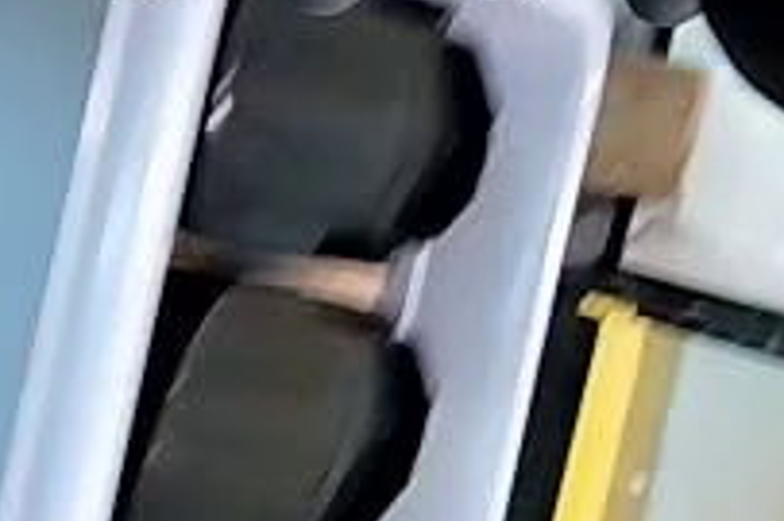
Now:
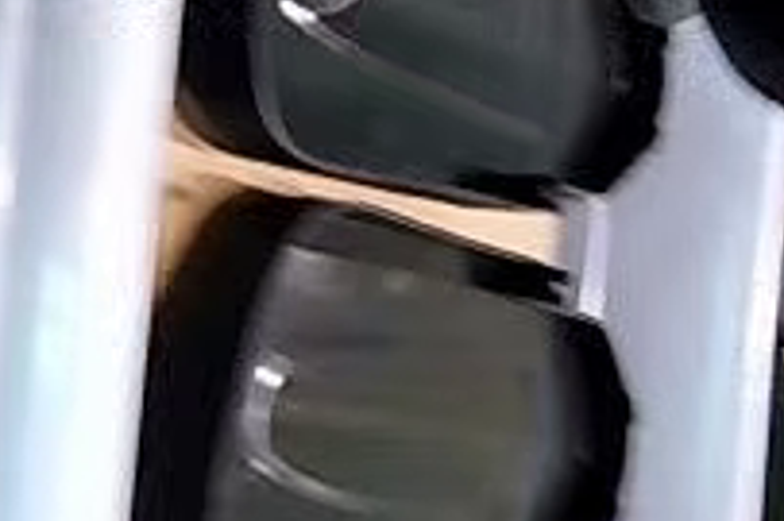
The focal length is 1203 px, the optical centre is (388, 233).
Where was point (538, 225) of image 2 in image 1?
[368, 279]
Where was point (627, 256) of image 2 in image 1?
[436, 282]
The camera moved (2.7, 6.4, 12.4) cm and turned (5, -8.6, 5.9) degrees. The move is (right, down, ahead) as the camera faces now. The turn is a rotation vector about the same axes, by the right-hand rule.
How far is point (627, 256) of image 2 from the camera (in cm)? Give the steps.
In image 1: (436, 282)
Lens distortion: small
With the camera's turn undone = (436, 282) rotated by (-5, 8.6, -5.9) degrees = (631, 375)
Disparity in y = 375 - 256 = 119 px
Pixels from centre = 375 - 233 = 142 px
Depth = (focal length * move down - pixels from centre * move ahead) / disparity = (1203 * 6.4 - 142 * 12.4) / 119 = (7699.2 - 1760.8) / 119 = 5938.4 / 119 = 49.9 cm
